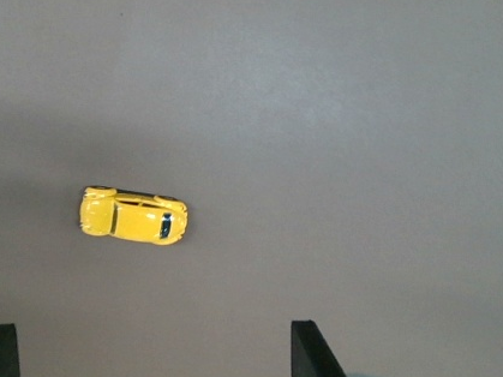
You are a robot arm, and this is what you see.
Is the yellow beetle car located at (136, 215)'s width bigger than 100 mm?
No.
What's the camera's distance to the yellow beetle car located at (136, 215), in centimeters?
Close to 43.2 cm.
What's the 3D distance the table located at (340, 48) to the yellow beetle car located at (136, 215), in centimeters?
Best guess: 25.8 cm.
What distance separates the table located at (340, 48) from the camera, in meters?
Somewhere near 0.459 m.
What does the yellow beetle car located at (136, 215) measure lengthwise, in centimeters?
Maybe 10.4 cm.
